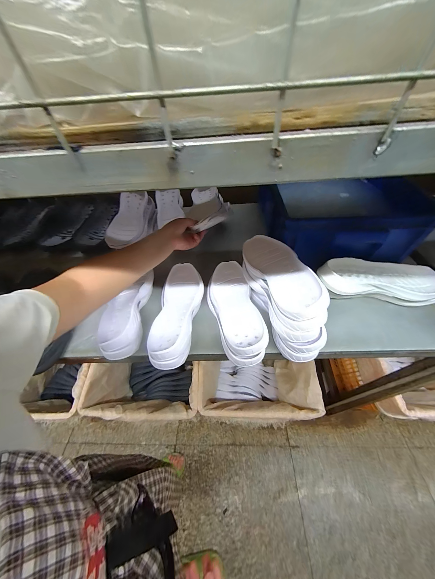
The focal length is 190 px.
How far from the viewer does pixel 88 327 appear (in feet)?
1.59

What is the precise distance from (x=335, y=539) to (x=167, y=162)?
4.858 ft

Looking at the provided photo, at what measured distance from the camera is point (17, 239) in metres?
0.70

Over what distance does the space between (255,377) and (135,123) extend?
1.11 m

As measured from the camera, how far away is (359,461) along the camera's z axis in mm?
1009

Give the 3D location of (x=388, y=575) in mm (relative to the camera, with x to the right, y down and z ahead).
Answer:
(688, 1152, 785)

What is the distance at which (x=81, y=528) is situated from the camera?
0.617 ft

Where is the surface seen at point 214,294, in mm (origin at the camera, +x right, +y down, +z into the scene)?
(-7, 13, 496)

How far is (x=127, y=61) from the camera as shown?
102 mm

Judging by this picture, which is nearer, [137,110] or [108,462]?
[137,110]

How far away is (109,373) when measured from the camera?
0.91 metres

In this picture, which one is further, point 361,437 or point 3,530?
point 361,437

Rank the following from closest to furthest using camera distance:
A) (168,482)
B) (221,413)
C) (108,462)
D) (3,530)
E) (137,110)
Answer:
(137,110) → (3,530) → (108,462) → (168,482) → (221,413)

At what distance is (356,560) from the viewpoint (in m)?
0.81

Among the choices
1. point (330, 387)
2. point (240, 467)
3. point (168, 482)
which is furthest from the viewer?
point (330, 387)

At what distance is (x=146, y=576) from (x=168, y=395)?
77.9 centimetres

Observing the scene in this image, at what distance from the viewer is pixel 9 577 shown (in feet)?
0.42

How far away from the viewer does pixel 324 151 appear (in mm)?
127

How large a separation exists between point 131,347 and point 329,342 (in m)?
0.42

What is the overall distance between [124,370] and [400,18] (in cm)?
128.0

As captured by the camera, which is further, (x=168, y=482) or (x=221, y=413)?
(x=221, y=413)

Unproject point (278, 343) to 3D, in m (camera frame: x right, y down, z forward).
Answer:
(0.127, 0.114, 0.409)

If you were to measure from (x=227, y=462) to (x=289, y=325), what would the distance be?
3.521 feet
